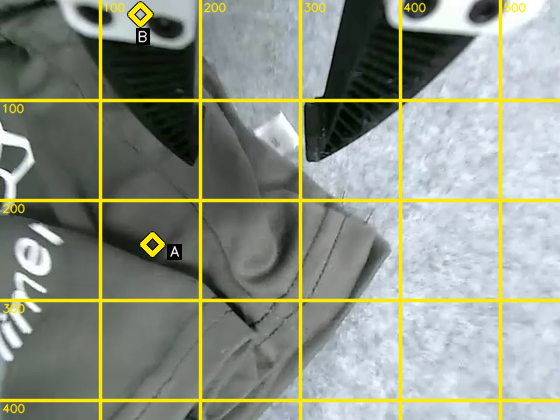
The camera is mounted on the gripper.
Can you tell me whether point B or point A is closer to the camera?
Point B is in front.
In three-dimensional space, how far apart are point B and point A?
Best guess: 8.2 centimetres.
